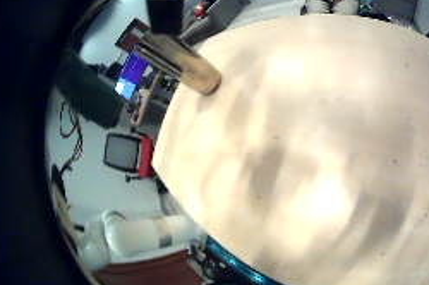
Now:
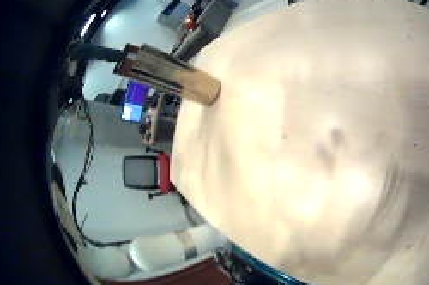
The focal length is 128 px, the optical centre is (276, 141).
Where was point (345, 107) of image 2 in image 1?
[335, 121]
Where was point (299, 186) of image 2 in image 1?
[281, 188]
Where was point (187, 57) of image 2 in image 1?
[192, 43]
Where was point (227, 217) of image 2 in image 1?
[206, 209]
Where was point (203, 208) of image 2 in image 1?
[185, 200]
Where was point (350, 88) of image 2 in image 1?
[343, 105]
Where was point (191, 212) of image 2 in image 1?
[166, 201]
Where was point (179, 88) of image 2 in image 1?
[180, 72]
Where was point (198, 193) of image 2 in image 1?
[182, 184]
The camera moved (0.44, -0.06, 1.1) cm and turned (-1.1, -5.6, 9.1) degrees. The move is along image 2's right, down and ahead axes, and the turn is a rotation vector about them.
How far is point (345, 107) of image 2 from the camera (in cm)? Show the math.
Same point in image 1: (335, 121)
Lens distortion: too large to triangulate
Estimated depth ≈ 20.6 cm
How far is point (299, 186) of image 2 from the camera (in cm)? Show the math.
Same point in image 1: (281, 188)
Lens distortion: small
Without the rotation = (281, 188) rotated by (1.1, 5.6, -9.1) degrees = (301, 183)
Parallax in y = 183 − 186 = -3 px, too small to triangulate
Estimated depth ≈ 22.9 cm
